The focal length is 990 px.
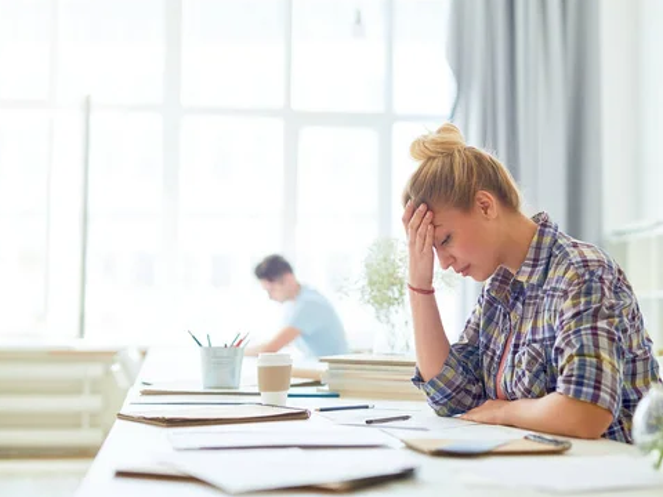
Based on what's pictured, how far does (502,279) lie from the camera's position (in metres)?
1.87

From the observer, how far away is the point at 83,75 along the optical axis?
5631mm

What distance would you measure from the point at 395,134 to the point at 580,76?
3.60 ft

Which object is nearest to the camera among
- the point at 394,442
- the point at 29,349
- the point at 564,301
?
the point at 394,442

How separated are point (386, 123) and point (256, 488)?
15.9 feet

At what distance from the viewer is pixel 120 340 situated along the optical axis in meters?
5.45

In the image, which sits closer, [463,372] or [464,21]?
[463,372]

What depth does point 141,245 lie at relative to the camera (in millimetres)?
5618

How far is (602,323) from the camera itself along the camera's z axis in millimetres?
1573

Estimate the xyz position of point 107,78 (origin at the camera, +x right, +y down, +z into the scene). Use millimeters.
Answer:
(-1276, -970, 5636)

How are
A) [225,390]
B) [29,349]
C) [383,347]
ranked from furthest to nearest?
[29,349], [383,347], [225,390]

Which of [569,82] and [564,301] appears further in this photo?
[569,82]

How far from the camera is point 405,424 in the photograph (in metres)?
1.63

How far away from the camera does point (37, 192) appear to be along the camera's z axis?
5567mm

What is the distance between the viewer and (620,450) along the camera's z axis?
54.0 inches

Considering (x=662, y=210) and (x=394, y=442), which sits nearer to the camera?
(x=394, y=442)

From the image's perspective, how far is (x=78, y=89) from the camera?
5.62m

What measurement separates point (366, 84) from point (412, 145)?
3975 mm

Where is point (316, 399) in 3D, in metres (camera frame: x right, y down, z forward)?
(-0.03, 0.32, 2.05)

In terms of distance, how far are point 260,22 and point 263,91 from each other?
1.32ft

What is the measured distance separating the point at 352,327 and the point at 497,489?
461cm

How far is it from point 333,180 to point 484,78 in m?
1.03

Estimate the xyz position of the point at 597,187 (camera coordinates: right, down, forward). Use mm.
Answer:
(1465, -339, 5413)
